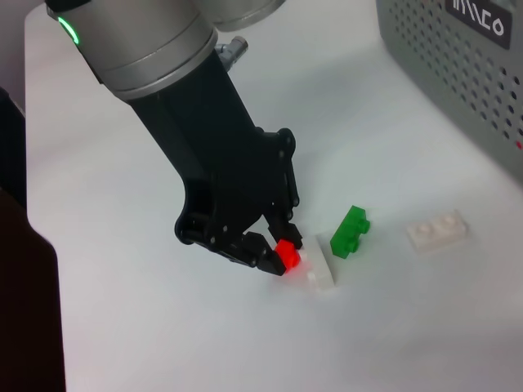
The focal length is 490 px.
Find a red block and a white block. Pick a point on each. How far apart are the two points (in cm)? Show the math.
Red block: at (286, 252), depth ~ 31.5 cm
White block: at (320, 270), depth ~ 30.9 cm
Difference across the image ~ 2.4 cm
Depth difference = 31.5 - 30.9 = 0.6 cm
Total distance = sqrt(difference across the image**2 + depth difference**2) = sqrt(2.4**2 + 0.6**2) = 2.5 cm
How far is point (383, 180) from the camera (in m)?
0.345
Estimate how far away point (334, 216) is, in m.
0.339
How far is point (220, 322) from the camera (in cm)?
31.4
